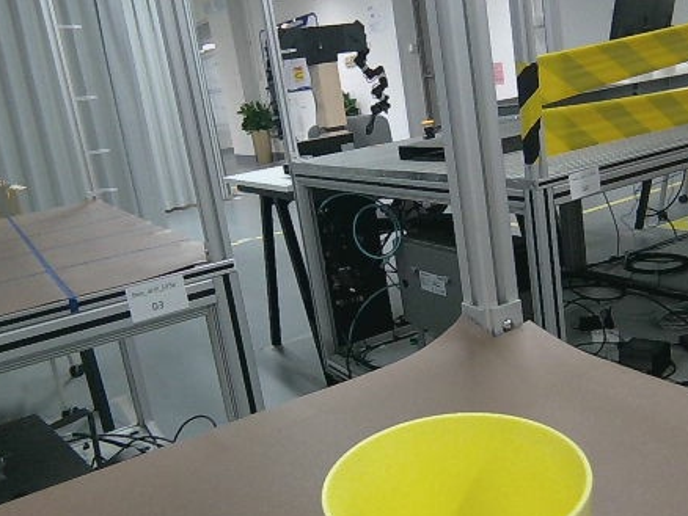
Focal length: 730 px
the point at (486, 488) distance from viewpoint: 24.5 centimetres
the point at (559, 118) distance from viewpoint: 138.7 centimetres
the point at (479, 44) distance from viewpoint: 48.4 centimetres
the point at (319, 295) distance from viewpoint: 245.3 centimetres
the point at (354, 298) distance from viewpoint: 256.2 centimetres
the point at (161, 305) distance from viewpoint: 104.4 centimetres
